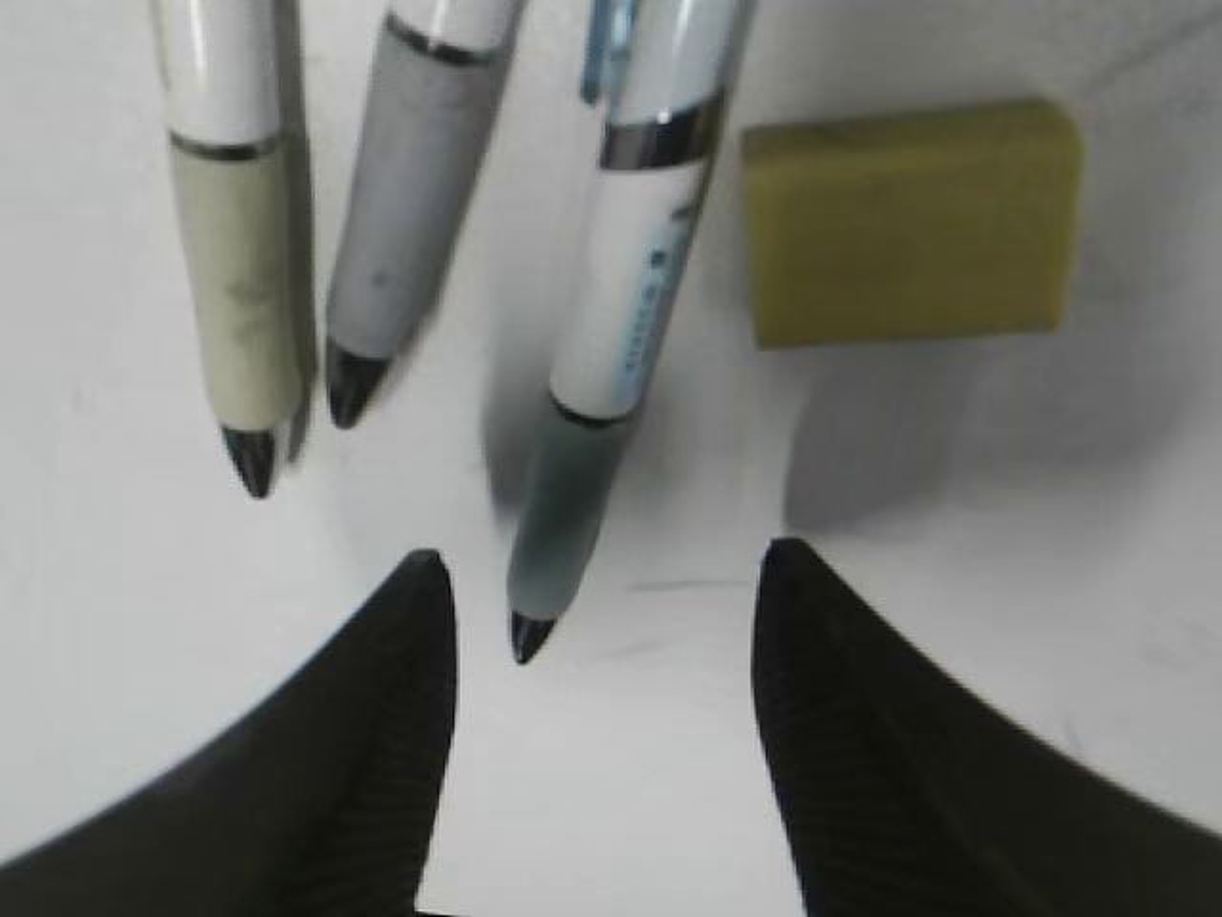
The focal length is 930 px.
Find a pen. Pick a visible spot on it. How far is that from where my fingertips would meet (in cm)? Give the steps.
Where the fingertips would meet: pixel (606, 620), depth: about 12.1 cm
Pen: pixel (443, 48), depth: about 9.1 cm
Ahead = object depth - fingertip depth = 9.1 - 12.1 = -3.0 cm
Right of the fingertips: about -1.5 cm
Down from the fingertips: about -6.2 cm
Straight-line distance = sqrt(ahead^2 + right^2 + down^2) = sqrt((-3.0)^2 + (-1.5)^2 + (-6.2)^2) = 7.0 cm
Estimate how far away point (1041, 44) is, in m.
0.091
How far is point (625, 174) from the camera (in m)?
0.098
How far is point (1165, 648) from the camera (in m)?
0.141
